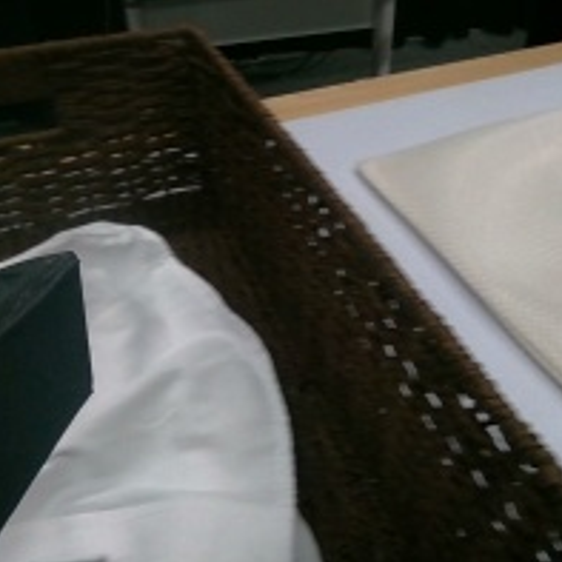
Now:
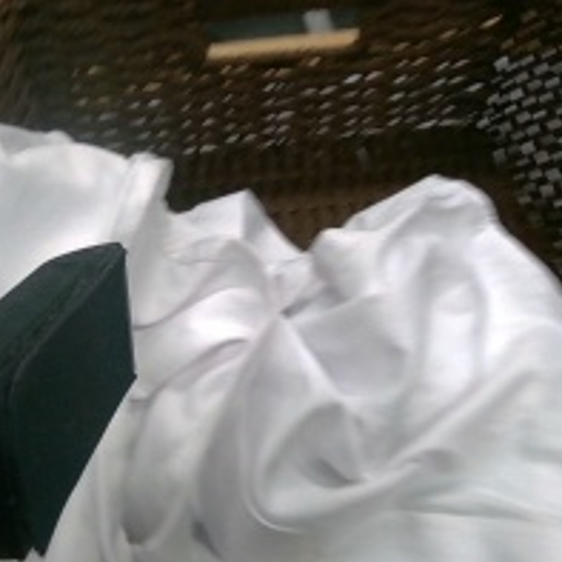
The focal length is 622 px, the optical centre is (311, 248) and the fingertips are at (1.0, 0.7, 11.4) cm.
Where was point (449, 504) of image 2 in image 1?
[99, 501]
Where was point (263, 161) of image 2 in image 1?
out of view
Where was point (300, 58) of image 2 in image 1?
[10, 145]
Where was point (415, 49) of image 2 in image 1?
[120, 128]
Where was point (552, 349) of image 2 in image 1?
[206, 351]
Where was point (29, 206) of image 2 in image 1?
out of view
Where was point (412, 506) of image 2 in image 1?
[59, 509]
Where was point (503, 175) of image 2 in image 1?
[223, 227]
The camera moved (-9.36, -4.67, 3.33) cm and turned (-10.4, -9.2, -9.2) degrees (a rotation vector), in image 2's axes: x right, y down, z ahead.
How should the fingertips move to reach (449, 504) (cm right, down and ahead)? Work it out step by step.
In image 1: (99, 501)
Lens distortion: small
With the camera's turn undone = (99, 501) rotated by (10.4, 9.2, 9.2) degrees = (188, 344)
Disparity in x = 188 - 449 = -261 px
Pixels from centre = 188 - 311 = -123 px
Depth = (focal length * move right - pixels from centre * move ahead) / disparity = (622 * (-9.36) - (-123) * 3.33) / (-261) = (-5821.92 - (-409.59)) / (-261) = -5412.33 / (-261) = 20.7 cm
Right of the camera = (x - centre x) * depth / focal length = (449 - 311) * 20.7 / 622 = 4.6 cm
Down from the camera = (y - centre y) * depth / focal length = (504 - 248) * 20.7 / 622 = 8.5 cm
From the fingertips = (right, down, depth) - fingertips = (4.6, 8.5, 20.7) - (1.0, 0.7, 11.4) = (3.6, 7.8, 9.3) cm
Between the fingers? no
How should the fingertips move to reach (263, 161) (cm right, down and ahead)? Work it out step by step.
In image 1: out of view, so can't triangulate
Estimated depth: about 35.6 cm
Right of the camera = (x - centre x) * depth / focal length = (263 - 311) * 35.6 / 622 = -2.7 cm
Down from the camera = (y - centre y) * depth / focal length = (161 - 248) * 35.6 / 622 = -5.0 cm
From the fingertips = (right, down, depth) - fingertips = (-2.7, -5.0, 35.6) - (1.0, 0.7, 11.4) = (-3.7, -5.7, 24.2) cm
Between the fingers? no
